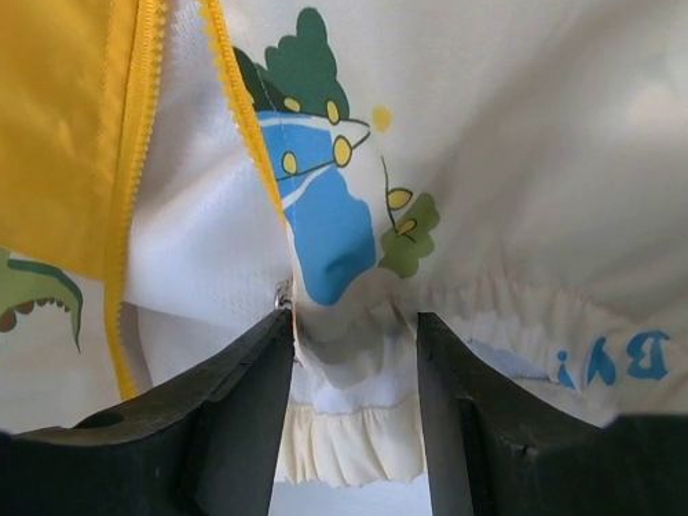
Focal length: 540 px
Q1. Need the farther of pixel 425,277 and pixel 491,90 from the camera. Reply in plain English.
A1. Pixel 425,277 lies farther out.

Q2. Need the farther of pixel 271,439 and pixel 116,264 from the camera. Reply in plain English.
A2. Pixel 116,264 lies farther out.

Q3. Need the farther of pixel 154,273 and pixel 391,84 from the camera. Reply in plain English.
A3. Pixel 154,273 lies farther out.

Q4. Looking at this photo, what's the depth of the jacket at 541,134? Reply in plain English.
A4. Depth: 13.4 centimetres.

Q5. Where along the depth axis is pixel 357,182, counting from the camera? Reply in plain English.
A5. Maybe 14.1 centimetres.

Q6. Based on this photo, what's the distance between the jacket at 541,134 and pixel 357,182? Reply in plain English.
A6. Roughly 4.9 centimetres in a straight line.

